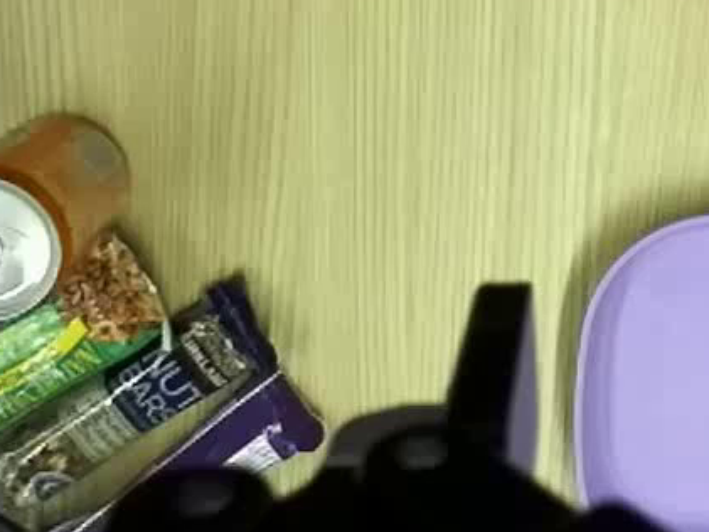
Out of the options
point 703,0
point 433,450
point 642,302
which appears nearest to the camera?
point 433,450

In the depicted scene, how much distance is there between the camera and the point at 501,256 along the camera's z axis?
1.863 feet

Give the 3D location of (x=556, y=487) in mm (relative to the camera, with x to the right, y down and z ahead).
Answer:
(98, 108, 601)

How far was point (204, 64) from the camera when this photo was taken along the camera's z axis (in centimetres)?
54.8

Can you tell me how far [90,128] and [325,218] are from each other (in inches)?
4.06

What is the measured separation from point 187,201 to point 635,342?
0.213m

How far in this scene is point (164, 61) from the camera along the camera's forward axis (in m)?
0.549

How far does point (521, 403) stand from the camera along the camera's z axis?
0.138 metres

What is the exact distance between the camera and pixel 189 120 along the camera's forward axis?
556mm

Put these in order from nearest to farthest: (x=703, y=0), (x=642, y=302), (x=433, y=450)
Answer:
(x=433, y=450), (x=703, y=0), (x=642, y=302)

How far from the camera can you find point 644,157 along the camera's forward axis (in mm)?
549

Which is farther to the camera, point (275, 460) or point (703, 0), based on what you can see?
point (275, 460)

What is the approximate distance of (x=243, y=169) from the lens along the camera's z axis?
56.1 cm

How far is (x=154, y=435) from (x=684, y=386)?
9.62 inches

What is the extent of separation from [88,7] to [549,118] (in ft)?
0.648

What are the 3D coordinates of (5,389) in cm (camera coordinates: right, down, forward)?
(-14.2, 5.1, 57.1)

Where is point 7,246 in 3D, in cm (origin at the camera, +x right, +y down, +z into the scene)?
(-11.7, -0.8, 46.9)

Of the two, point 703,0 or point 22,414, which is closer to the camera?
point 703,0

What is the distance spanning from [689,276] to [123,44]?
270mm

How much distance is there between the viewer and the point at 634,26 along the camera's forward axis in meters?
0.531

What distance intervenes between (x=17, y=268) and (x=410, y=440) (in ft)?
1.223

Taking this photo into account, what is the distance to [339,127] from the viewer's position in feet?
1.814
